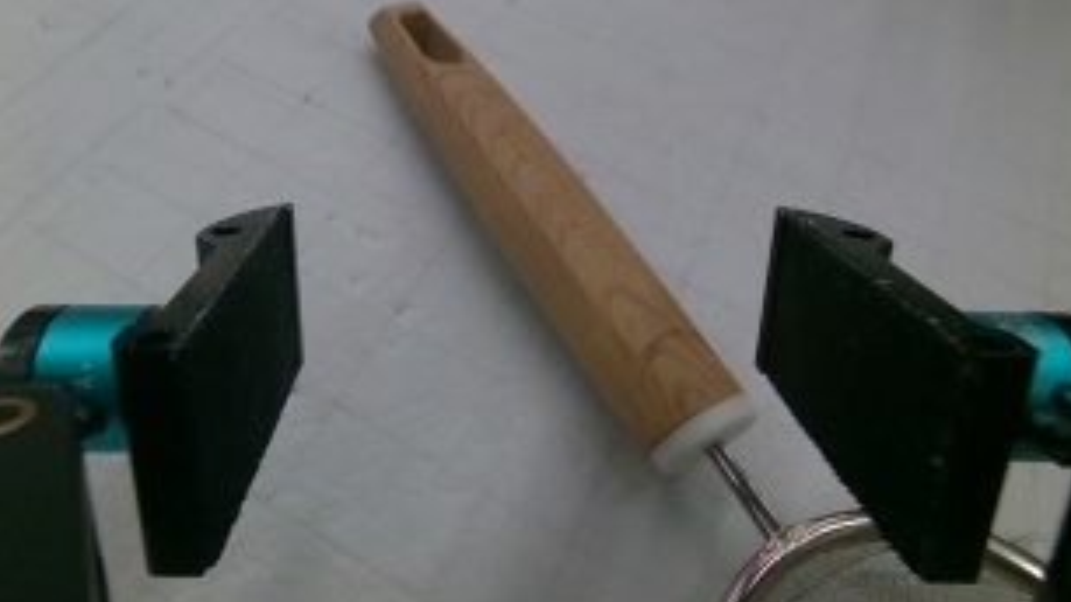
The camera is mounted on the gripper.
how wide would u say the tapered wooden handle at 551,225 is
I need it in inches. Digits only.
0.8
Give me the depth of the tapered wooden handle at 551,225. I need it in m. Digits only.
0.145
